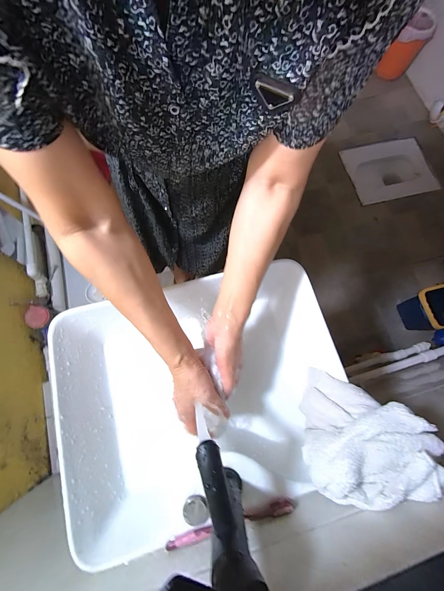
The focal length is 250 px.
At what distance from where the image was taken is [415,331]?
1.26 metres

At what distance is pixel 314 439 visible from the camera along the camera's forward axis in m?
0.39

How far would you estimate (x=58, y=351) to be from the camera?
418mm

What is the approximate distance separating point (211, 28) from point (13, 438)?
1090 millimetres

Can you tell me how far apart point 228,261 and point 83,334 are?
12.26 inches

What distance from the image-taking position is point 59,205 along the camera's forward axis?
0.840 ft

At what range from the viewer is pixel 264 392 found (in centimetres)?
51.6

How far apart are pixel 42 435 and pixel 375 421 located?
42.67 inches

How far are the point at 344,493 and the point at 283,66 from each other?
456 mm

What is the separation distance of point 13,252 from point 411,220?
6.974ft

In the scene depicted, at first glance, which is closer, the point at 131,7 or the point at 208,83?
the point at 131,7

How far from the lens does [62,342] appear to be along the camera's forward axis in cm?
42.8

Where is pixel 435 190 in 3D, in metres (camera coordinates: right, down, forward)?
(1.281, -0.630, 1.482)

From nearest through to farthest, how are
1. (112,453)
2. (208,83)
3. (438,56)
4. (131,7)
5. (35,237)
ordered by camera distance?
(131,7), (208,83), (112,453), (35,237), (438,56)

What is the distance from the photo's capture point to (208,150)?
0.28m

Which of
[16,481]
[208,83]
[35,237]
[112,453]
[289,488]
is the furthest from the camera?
[35,237]

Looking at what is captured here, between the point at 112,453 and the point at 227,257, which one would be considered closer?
the point at 227,257

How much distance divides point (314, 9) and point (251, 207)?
0.623ft

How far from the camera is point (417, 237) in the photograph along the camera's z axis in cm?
147.8

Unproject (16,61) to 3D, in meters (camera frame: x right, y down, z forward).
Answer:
(-0.134, -0.153, 0.162)

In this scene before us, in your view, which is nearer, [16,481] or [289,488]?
[289,488]

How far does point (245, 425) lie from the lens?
49.3cm

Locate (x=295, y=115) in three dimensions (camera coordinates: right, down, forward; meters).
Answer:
(0.068, -0.167, 0.228)
